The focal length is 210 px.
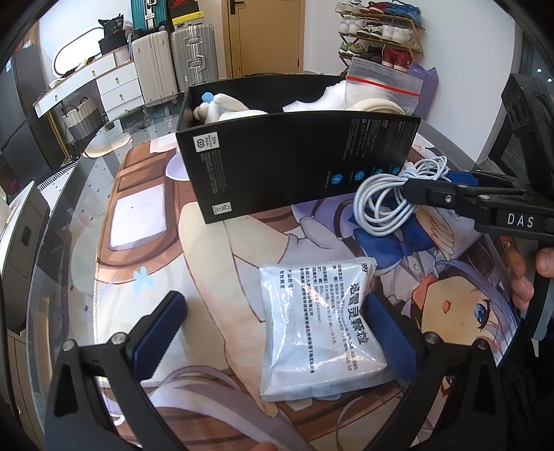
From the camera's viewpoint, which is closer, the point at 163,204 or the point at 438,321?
the point at 438,321

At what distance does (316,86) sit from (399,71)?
11.6 cm

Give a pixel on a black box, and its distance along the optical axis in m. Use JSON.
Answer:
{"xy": [294, 163], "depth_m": 0.131}

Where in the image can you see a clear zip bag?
[384, 87]

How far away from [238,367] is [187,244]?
0.088 meters

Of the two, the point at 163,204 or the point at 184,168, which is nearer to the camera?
the point at 163,204

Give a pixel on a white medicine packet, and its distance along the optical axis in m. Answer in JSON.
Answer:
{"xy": [321, 326], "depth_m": 0.095}

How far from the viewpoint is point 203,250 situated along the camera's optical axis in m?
0.137

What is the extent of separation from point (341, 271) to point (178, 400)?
11.6cm

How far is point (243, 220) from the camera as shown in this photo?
6.03 inches

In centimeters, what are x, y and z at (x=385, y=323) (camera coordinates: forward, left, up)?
(8.1, -5.0, -4.2)

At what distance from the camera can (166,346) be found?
79 millimetres

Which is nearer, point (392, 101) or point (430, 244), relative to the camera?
point (392, 101)

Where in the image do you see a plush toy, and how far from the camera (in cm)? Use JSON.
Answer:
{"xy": [221, 107], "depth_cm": 14.4}

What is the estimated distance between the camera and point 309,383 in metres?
0.079

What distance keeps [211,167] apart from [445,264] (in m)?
0.184

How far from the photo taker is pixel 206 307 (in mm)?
113

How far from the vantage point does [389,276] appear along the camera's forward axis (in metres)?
0.125

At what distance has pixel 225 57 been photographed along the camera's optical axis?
163.4 centimetres

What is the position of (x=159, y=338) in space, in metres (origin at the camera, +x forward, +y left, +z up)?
(0.075, 0.051, -0.047)

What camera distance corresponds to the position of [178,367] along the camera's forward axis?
90 millimetres
